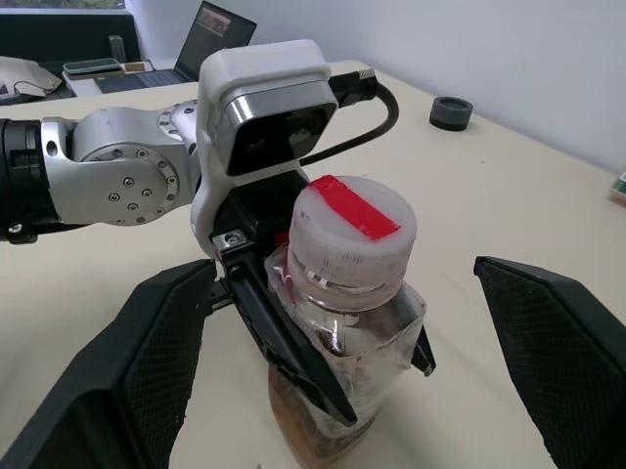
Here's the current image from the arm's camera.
how far away is the surface at (x=545, y=304) from the camera in this shot
(Unit: mm) Answer in JSON.

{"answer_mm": 75}

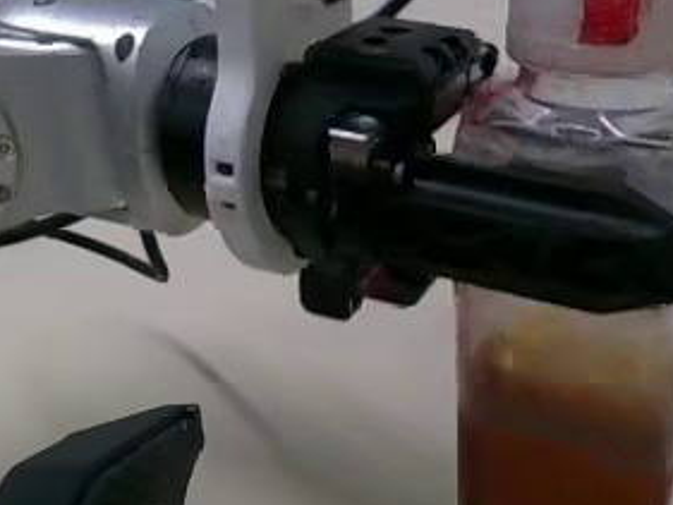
how far away is the surface at (x=149, y=125) from the camera in this shot
(Unit: mm) Answer in JSON.

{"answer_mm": 246}

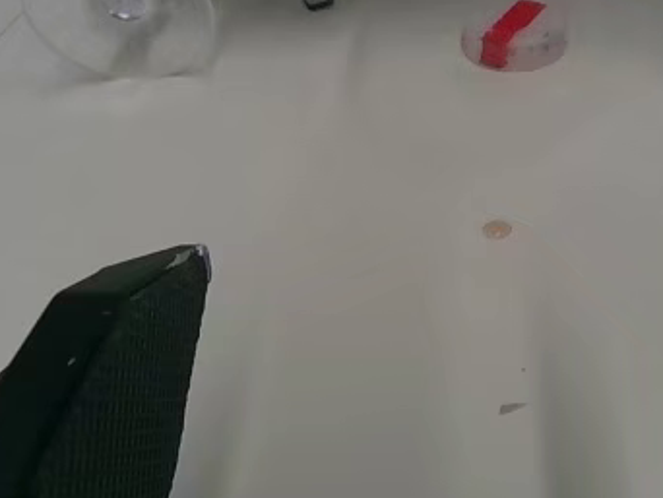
how far away is the surface at (x=148, y=26) from the camera in this shot
(Unit: mm) Answer in JSON.

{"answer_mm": 314}

